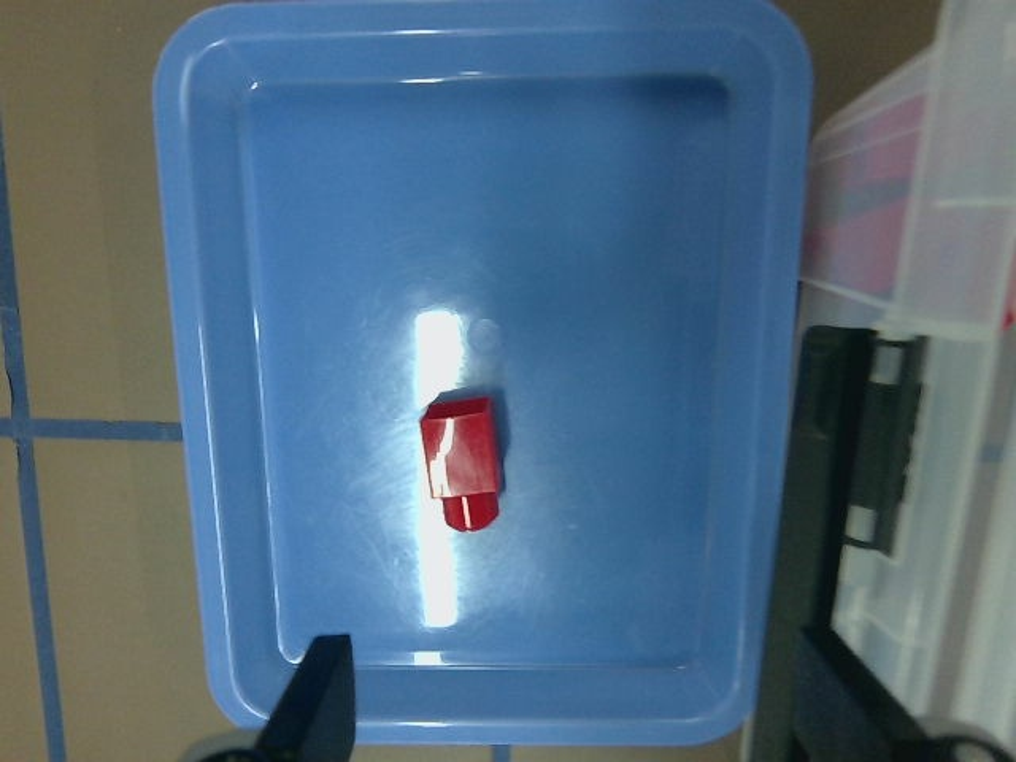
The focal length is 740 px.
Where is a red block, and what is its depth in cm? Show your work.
Position in the image: (462, 461)
Edge pixels: (455, 391), (471, 531)
Apparent span = sqrt((471 - 455)^2 + (531 - 391)^2) = 141 px
Real span: about 6.5 cm
Depth = focal length * real span / apparent span = 740 * 6.5 / 141 = 34.1 cm
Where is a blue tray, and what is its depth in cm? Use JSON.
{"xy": [288, 238], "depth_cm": 33.0}
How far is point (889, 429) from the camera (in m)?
0.178
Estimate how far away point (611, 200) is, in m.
0.324
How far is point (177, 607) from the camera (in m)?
0.371
